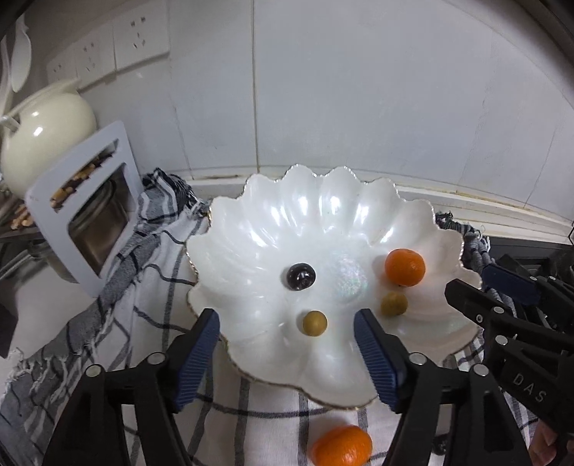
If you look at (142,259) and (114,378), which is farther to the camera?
(142,259)

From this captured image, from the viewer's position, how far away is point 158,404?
47mm

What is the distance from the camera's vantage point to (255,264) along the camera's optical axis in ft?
0.811

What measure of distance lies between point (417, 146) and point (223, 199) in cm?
27.9

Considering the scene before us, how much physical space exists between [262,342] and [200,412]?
0.087 meters

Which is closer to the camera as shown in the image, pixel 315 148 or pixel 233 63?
pixel 233 63

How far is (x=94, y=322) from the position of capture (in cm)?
18.1

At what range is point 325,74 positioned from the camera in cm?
23.8

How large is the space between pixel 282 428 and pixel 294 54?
1.237 feet

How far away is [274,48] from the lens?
216 mm

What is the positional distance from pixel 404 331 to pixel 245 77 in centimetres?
33.2

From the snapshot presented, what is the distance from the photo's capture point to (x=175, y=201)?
11.79 inches

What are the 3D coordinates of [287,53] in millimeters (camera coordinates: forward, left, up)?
(220, -1, 214)

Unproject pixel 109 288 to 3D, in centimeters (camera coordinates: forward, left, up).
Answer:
(20.7, 20.1, -5.9)

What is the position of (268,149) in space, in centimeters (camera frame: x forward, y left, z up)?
(31.1, 2.6, 11.6)

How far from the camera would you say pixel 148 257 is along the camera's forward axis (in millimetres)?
254

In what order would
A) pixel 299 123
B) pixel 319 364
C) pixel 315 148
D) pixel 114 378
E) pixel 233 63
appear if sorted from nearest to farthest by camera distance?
pixel 114 378, pixel 319 364, pixel 233 63, pixel 299 123, pixel 315 148

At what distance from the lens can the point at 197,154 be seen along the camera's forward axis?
31.2cm

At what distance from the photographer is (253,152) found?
31.4cm

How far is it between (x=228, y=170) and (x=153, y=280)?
187 mm

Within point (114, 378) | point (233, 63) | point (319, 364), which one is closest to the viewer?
point (114, 378)

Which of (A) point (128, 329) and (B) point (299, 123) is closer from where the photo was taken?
(A) point (128, 329)

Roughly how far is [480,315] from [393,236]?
196 mm
